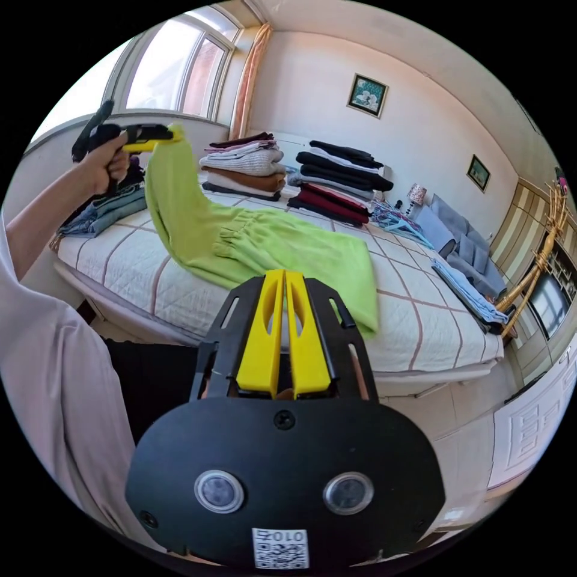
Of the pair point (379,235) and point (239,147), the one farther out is point (379,235).
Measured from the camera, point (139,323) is 13 in away.
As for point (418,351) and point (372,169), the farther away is point (372,169).
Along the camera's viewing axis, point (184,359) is 9 in out.
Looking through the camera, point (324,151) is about 21 in away.
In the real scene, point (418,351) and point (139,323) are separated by 28 in, point to point.
